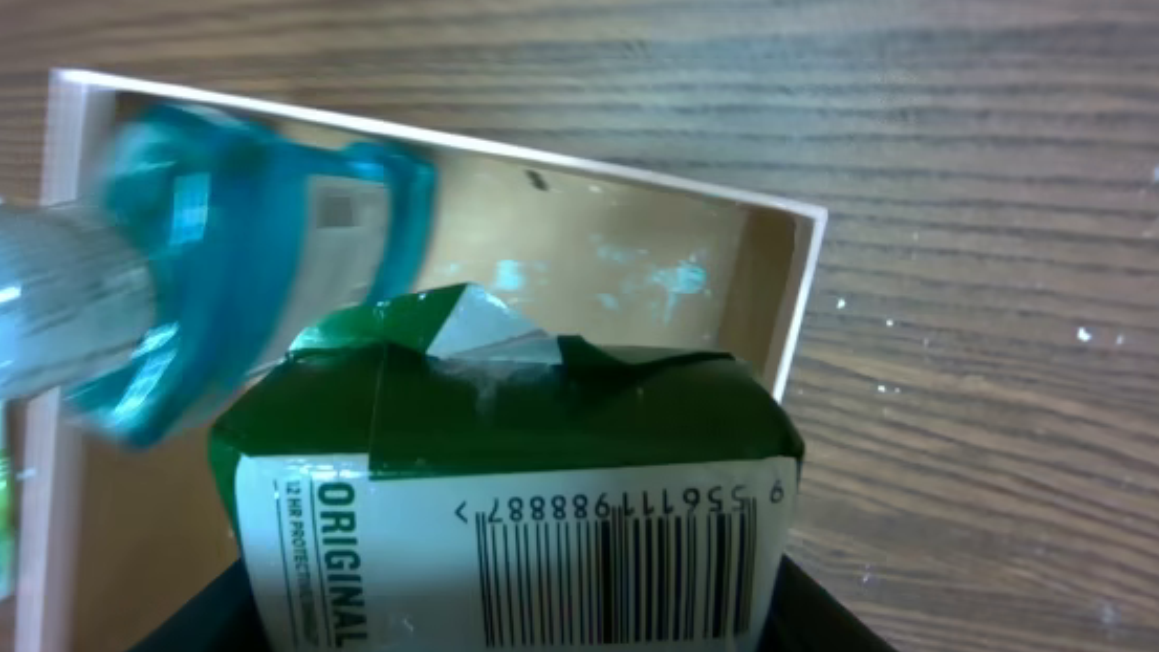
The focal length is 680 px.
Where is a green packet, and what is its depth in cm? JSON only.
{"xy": [510, 489], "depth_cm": 6.2}
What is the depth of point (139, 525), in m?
0.231
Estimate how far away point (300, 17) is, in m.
0.264
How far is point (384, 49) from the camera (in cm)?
25.9
